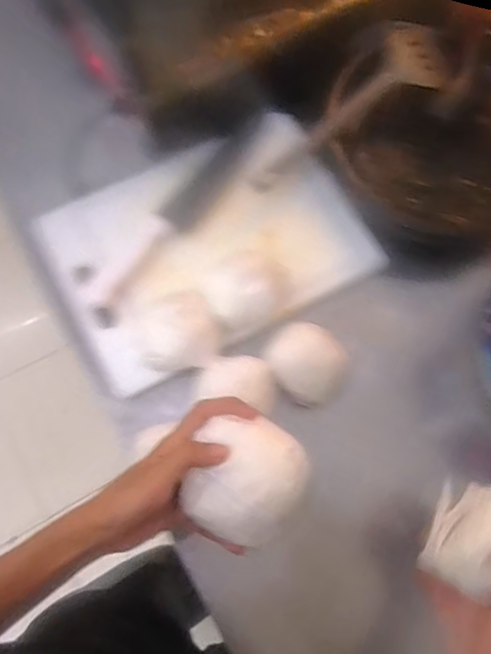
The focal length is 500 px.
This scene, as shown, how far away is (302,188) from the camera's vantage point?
585 millimetres

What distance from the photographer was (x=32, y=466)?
53.04 inches

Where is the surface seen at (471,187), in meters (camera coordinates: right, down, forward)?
(0.263, -0.163, 0.580)

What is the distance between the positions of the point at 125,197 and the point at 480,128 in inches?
16.92

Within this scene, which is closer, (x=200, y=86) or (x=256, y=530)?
(x=256, y=530)

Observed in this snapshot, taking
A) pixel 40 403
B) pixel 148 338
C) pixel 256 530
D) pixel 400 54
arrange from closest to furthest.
1. pixel 256 530
2. pixel 148 338
3. pixel 400 54
4. pixel 40 403

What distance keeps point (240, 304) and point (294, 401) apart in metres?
0.13

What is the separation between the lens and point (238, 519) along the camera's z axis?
35.2 cm

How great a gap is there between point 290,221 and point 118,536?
1.261 feet

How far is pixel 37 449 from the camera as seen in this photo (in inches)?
53.65

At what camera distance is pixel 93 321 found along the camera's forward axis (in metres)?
0.54

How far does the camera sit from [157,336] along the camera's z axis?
520 millimetres

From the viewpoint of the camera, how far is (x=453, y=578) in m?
0.39

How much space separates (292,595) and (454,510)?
0.702ft

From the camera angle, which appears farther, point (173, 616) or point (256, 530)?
point (173, 616)

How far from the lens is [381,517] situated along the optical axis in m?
0.58

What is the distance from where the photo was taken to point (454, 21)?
0.56 m

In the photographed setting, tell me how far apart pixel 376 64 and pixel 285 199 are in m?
0.19

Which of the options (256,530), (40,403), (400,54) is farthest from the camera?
(40,403)

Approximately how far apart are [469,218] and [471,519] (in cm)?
35.3

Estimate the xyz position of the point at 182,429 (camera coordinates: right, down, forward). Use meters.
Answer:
(-0.048, 0.078, 0.379)

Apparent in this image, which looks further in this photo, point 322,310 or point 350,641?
point 322,310

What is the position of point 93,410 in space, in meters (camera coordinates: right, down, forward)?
(-0.430, 0.236, 1.408)
